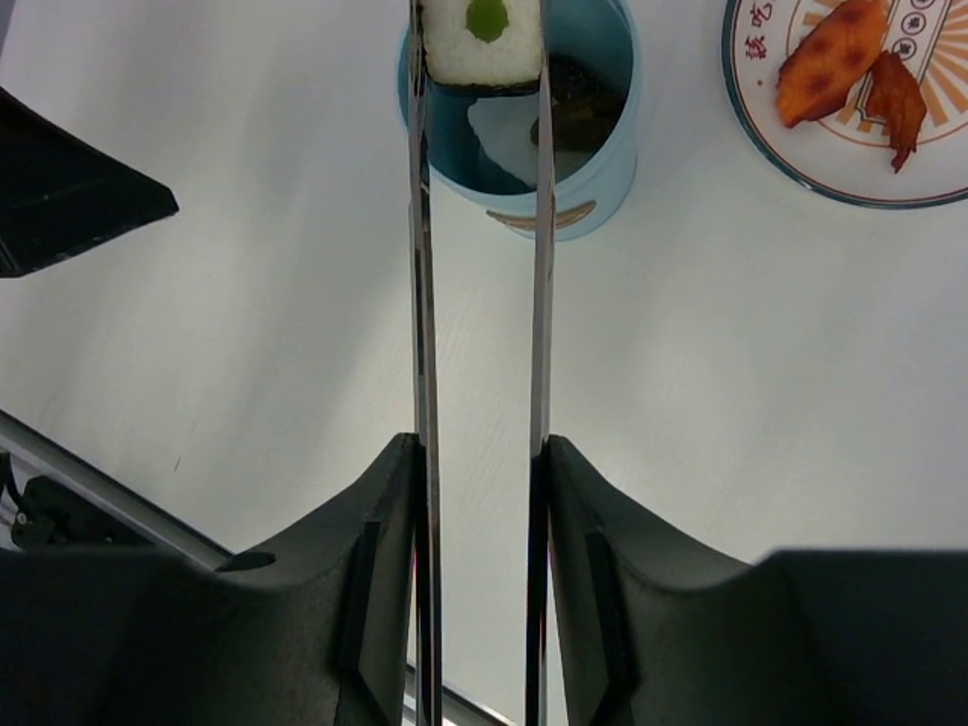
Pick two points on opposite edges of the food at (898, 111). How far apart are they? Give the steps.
True span ≈ 5.3 cm
Edges: (875, 63), (916, 147)
Apparent span = √((916 - 875)² + (147 - 63)²) = 93 px
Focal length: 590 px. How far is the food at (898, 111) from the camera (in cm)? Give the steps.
Distance from the camera = focal length · true span / apparent span = 590 · 5.3 / 93 = 33.6 cm
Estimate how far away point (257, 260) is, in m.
0.45
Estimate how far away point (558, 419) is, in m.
0.41
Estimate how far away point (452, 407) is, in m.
0.42
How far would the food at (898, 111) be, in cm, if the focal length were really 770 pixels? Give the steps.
Distance from the camera = focal length · true span / apparent span = 770 · 5.3 / 93 = 43.9 cm
